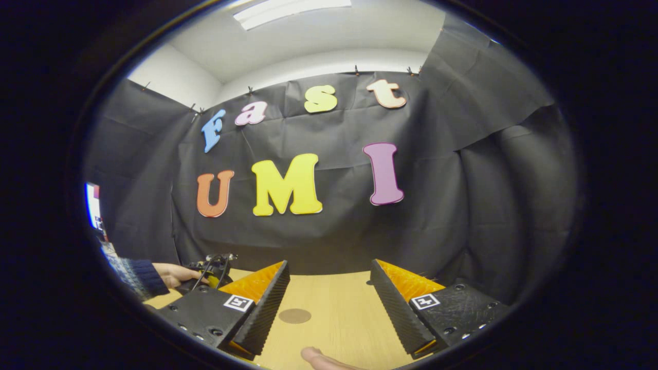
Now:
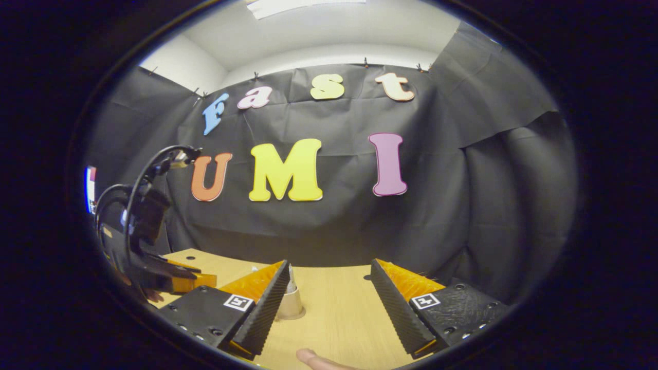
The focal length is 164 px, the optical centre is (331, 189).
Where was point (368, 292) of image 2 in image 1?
[370, 296]
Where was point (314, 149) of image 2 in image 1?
[311, 164]
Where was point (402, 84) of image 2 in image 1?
[393, 90]
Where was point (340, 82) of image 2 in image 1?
[332, 93]
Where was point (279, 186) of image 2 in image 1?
[281, 201]
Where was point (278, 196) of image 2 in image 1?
[281, 210]
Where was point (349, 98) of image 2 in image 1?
[342, 110]
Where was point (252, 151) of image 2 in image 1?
[252, 168]
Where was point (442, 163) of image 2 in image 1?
[437, 168]
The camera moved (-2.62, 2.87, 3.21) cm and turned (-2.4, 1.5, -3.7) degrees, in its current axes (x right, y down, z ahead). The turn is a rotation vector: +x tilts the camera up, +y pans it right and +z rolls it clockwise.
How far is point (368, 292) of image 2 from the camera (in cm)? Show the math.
Same point in image 1: (370, 296)
Lens distortion: too large to triangulate
Depth by eye ≈ 42.6 cm
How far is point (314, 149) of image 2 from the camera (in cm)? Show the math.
Same point in image 1: (311, 164)
Lens distortion: small
Without the rotation = (311, 164) rotated by (2.4, -1.5, 3.7) degrees = (308, 155)
Parallax in x = 308 − 314 = -6 px, too small to triangulate
Depth by eye ≈ 73.0 cm
